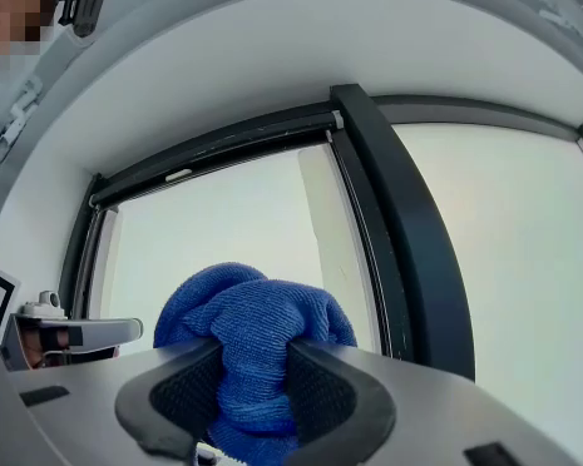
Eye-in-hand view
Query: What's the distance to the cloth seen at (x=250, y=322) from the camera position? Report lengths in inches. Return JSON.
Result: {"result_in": 3.6}
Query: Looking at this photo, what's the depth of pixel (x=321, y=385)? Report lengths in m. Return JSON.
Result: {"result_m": 0.068}
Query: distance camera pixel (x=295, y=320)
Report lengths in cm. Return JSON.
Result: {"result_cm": 9.8}
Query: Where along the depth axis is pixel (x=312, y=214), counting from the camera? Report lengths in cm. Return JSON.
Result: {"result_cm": 44.2}
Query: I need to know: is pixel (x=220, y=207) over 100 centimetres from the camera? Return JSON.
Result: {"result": false}
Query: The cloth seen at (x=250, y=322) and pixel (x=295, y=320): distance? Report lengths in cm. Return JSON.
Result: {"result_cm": 2.4}
